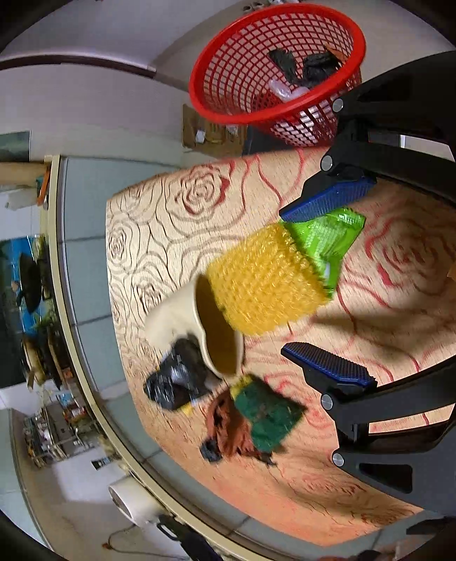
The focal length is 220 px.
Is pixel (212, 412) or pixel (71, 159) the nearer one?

Pixel (212, 412)

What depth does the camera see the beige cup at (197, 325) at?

Roughly 5.9 inches

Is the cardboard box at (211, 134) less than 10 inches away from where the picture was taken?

No

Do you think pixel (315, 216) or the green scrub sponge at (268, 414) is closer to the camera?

Pixel (315, 216)

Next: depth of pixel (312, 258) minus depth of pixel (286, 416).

Roughly -1.5 inches

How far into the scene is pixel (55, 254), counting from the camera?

Roughly 26.1 inches

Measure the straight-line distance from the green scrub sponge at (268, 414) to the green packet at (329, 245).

Roughly 5.5 inches

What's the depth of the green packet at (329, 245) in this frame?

Roughly 4.2 inches

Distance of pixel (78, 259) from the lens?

Roughly 29.3 inches

